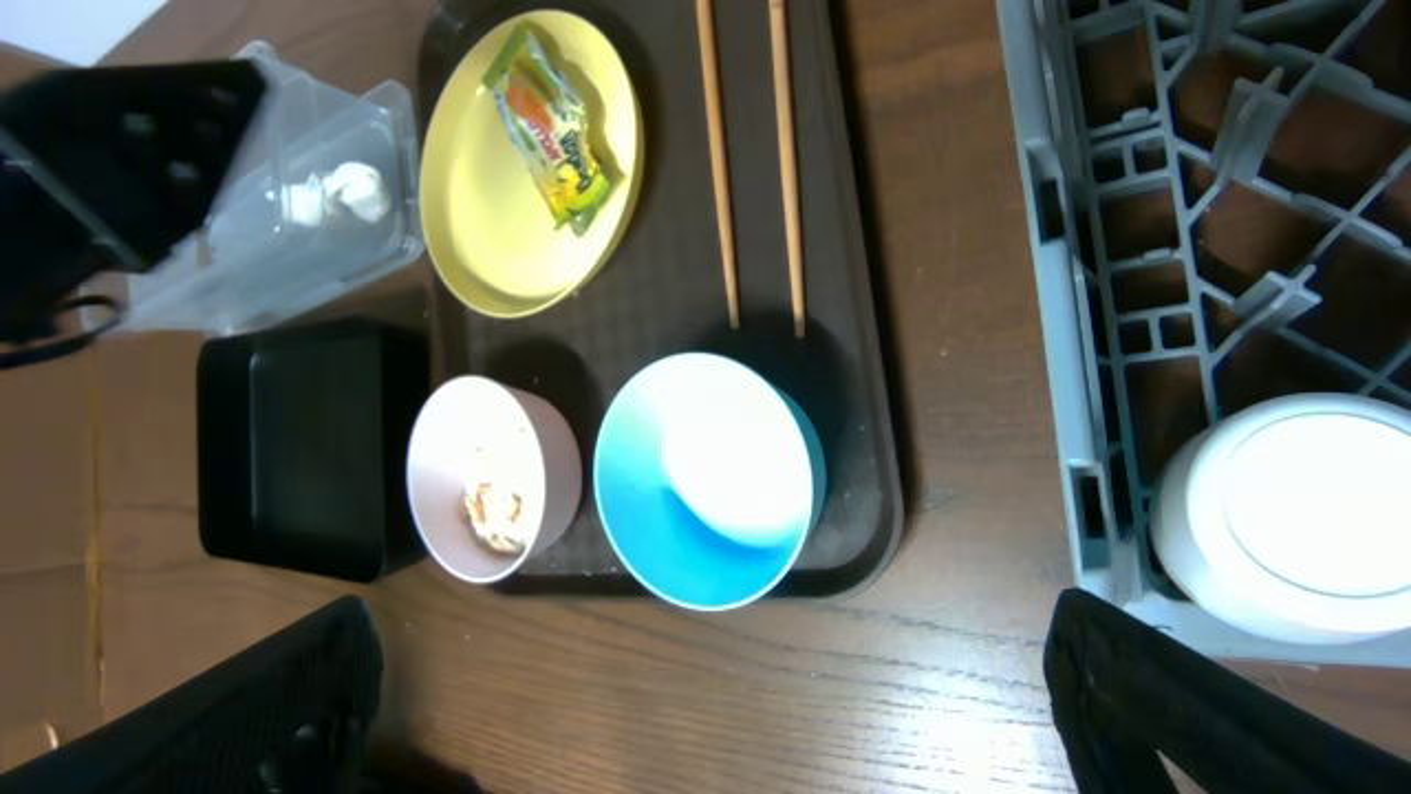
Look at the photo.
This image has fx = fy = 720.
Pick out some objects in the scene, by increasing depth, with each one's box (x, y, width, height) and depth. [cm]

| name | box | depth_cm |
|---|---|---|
| white round container | [1151, 395, 260, 249] | 16.9 |
| gray dish rack | [997, 0, 414, 666] | 26.0 |
| blue bowl | [593, 353, 234, 258] | 38.1 |
| white round container | [406, 377, 176, 207] | 39.6 |
| dark gray tray | [419, 0, 483, 598] | 40.0 |
| snack packet | [483, 24, 130, 212] | 42.1 |
| yellow plate | [421, 11, 223, 307] | 47.2 |
| clear plastic container | [88, 42, 335, 293] | 49.2 |
| black plastic container | [198, 318, 232, 264] | 59.4 |

